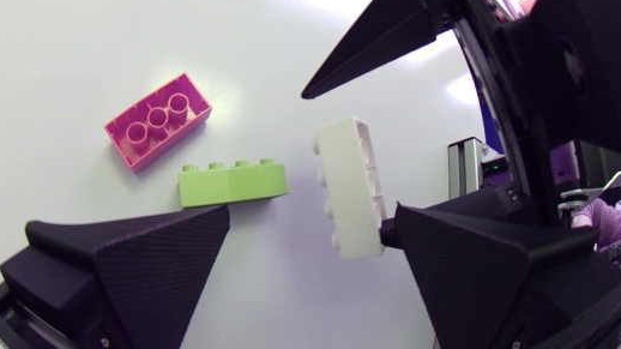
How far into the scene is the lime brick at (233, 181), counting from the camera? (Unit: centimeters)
About 14.6cm
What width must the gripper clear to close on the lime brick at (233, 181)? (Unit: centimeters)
About 2.1cm
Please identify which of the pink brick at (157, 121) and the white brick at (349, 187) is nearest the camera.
The white brick
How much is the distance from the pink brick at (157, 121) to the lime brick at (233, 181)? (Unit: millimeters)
About 62mm
